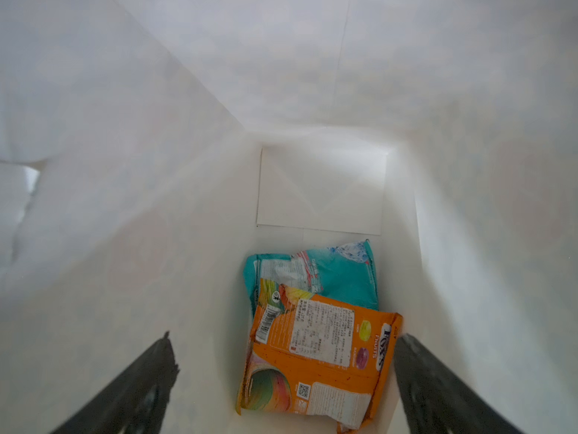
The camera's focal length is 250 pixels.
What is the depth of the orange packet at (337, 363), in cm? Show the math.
Actual size ≈ 13.9 cm
Opposite edges: (248, 345), (386, 374)
Size in pixels = √((386 - 248)² + (374 - 345)²) = 141 px
Depth = focal length × actual size / size in pixels = 250 × 13.9 / 141 = 24.6 cm
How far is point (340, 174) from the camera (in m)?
0.298
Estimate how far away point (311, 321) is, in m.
0.254
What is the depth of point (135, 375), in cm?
7.3
